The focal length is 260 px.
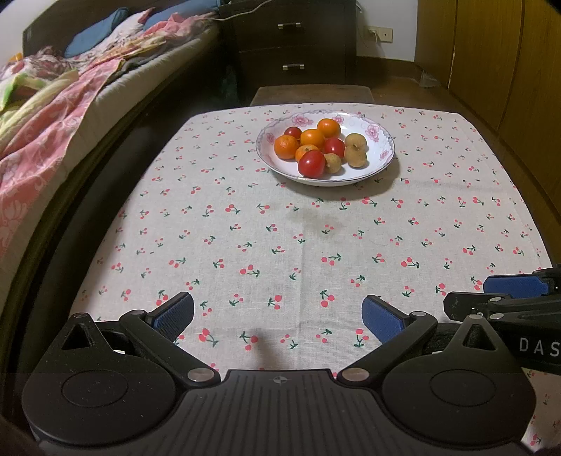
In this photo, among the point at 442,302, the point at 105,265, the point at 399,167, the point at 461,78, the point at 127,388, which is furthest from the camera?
the point at 461,78

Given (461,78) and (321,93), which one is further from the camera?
(461,78)

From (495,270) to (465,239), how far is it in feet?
0.18

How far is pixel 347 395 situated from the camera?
5.4 centimetres

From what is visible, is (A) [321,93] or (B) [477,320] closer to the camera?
(B) [477,320]

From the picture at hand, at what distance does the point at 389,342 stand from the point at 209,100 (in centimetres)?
90.7

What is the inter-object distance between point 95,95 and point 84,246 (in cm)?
23.6

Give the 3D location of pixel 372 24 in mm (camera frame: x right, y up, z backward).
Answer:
(523, 1193, -1038)

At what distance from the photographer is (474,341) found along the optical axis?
7.2cm

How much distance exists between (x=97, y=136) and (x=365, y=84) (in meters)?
1.32

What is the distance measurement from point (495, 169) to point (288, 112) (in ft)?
1.26

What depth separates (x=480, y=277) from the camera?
0.21 m

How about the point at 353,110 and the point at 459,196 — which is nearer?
the point at 459,196

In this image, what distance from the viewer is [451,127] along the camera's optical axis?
385 mm

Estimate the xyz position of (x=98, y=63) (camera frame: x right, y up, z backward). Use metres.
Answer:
(-0.408, 0.389, -0.384)

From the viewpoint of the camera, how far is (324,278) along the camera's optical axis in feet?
0.79

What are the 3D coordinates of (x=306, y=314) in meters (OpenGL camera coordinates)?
(0.023, -0.068, -0.221)

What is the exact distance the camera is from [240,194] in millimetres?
321

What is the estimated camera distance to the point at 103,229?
31.3 cm

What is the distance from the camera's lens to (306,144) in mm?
338

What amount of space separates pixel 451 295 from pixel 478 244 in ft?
0.49

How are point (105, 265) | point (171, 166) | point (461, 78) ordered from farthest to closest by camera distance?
point (461, 78) > point (171, 166) > point (105, 265)

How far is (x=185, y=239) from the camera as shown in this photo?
286mm
